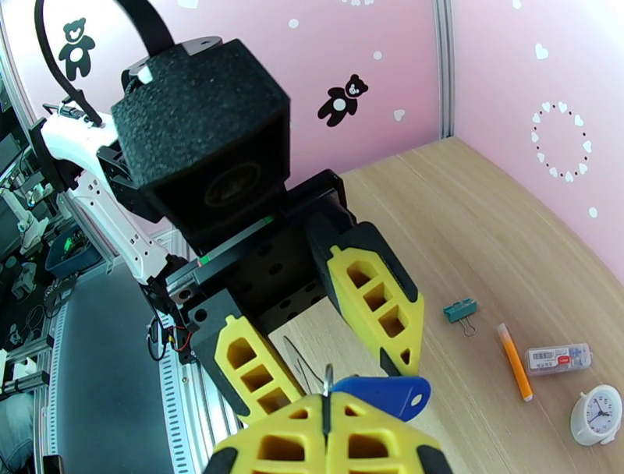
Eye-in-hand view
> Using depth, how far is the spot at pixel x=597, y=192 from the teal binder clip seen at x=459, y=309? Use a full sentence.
distance from the spot at pixel x=597, y=192 to the teal binder clip seen at x=459, y=309 is roughly 38.6 centimetres
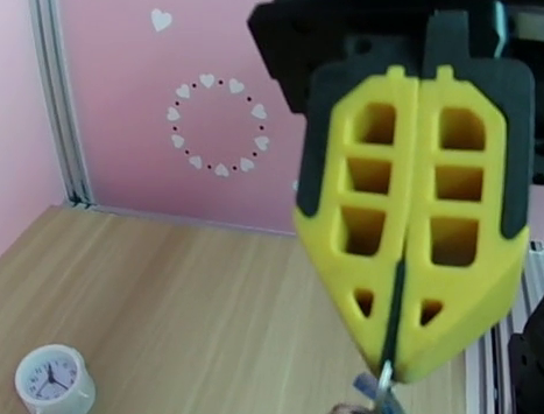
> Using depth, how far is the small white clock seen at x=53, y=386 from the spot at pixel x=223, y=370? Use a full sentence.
distance from the small white clock seen at x=53, y=386 to the spot at pixel x=223, y=370 is roughly 19.3 centimetres
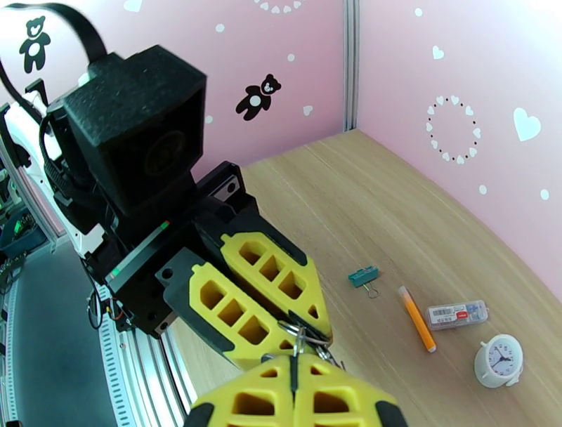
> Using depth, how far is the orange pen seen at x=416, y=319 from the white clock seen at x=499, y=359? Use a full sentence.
distance from the orange pen seen at x=416, y=319 to the white clock seen at x=499, y=359 is roughly 17.6 centimetres
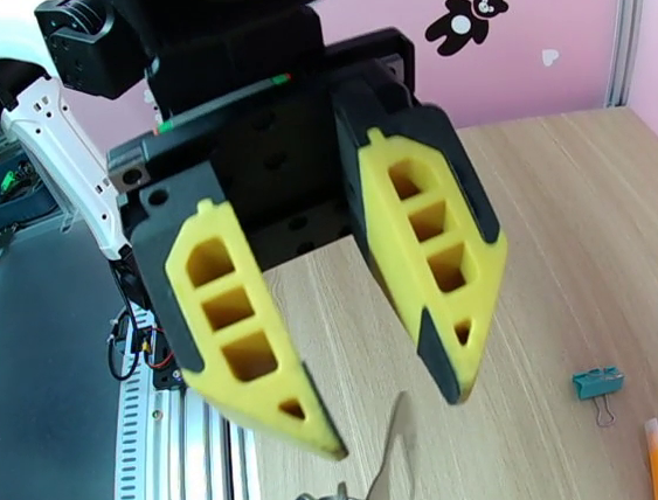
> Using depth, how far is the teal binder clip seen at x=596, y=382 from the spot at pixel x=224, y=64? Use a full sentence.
distance from the teal binder clip seen at x=596, y=382 to the spot at pixel x=224, y=64 is roughly 44.6 centimetres
